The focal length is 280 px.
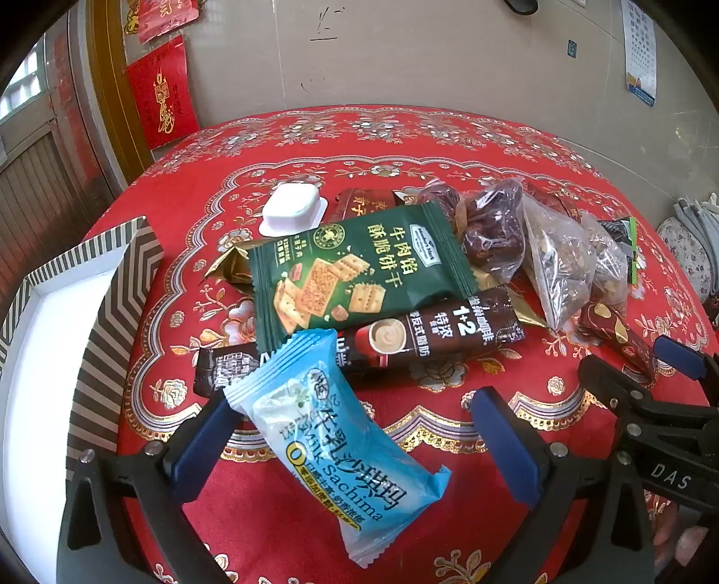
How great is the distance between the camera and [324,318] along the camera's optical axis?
0.349 feet

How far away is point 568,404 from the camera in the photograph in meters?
0.105

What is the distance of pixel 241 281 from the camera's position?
0.138m

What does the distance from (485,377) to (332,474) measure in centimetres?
8.6

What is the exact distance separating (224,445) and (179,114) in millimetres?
656

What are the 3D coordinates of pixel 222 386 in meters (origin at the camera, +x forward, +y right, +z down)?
(0.109, -0.059, 0.034)

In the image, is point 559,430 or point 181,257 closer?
point 559,430

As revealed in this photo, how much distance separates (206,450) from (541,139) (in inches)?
26.30

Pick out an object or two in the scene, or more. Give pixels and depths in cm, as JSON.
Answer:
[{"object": "red floral tablecloth", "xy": [279, 517], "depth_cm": 8.3}, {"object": "brown coffee stick", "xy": [432, 333], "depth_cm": 10.3}, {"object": "light blue Sachima pack", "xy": [333, 445], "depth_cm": 7.4}, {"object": "green cracker pack", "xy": [355, 269], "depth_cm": 11.2}, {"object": "white jelly cup", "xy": [292, 209], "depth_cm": 17.1}]

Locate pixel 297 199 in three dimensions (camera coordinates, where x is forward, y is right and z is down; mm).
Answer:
(178, -40, -76)

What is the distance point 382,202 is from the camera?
0.163 metres

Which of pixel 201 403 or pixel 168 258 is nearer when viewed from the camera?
pixel 201 403

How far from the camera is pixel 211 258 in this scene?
6.71 inches

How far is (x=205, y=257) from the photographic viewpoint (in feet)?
0.562

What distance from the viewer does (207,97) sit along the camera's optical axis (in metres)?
0.396

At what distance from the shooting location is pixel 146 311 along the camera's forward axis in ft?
0.474

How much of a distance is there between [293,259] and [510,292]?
102mm

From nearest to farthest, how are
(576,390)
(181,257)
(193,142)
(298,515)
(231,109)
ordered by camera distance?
(298,515), (576,390), (181,257), (193,142), (231,109)
